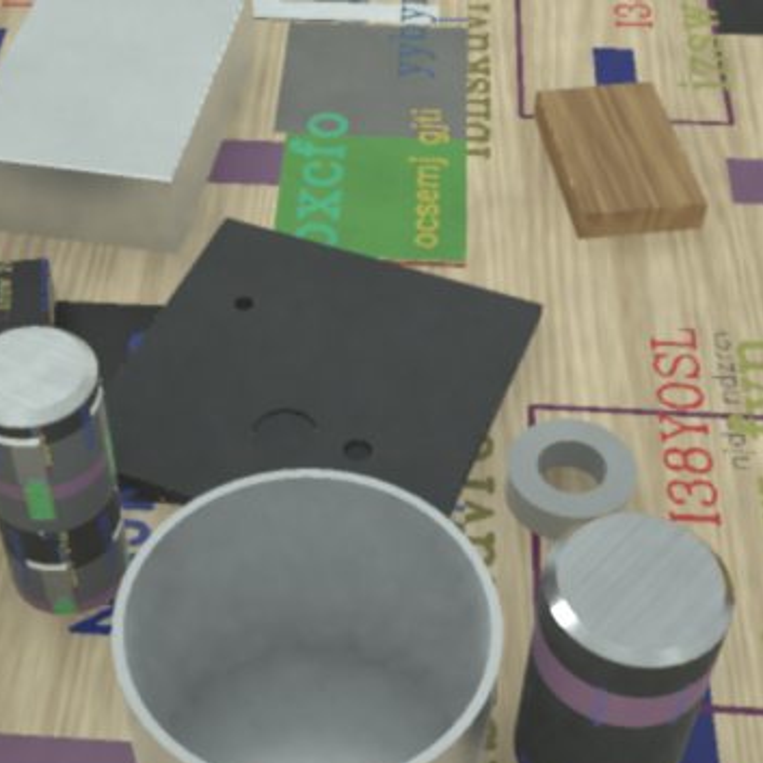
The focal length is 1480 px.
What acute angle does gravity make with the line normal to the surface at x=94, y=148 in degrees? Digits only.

0

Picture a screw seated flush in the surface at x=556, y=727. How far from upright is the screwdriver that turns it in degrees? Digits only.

90

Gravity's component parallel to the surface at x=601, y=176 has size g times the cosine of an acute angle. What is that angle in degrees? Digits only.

90

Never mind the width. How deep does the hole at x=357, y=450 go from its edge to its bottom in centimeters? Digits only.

0.5

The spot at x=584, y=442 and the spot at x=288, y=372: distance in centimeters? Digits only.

15.0

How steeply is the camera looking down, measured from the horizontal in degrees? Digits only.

47

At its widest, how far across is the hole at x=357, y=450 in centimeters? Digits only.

1.4

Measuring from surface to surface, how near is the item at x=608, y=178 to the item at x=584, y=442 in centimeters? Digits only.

14.9

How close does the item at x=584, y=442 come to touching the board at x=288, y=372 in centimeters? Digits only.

1.6

